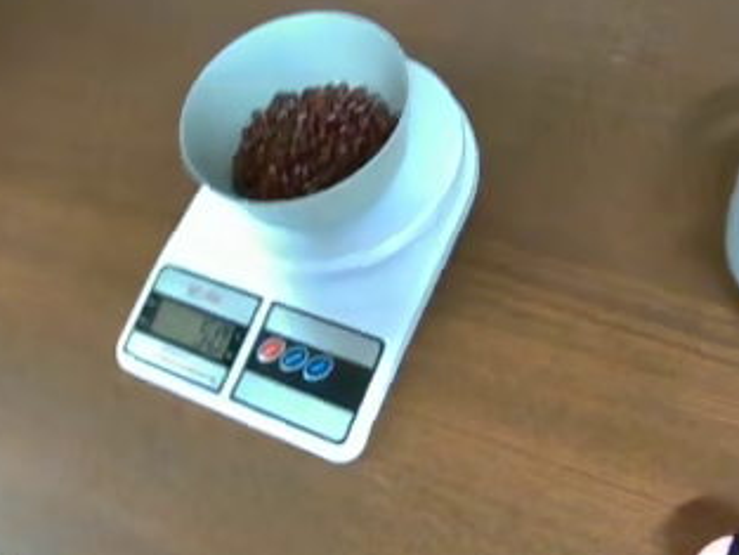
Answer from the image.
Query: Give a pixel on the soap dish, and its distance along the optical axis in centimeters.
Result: Not visible
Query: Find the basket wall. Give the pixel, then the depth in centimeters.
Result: Not in this picture
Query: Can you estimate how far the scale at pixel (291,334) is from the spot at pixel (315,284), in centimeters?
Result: 2.9
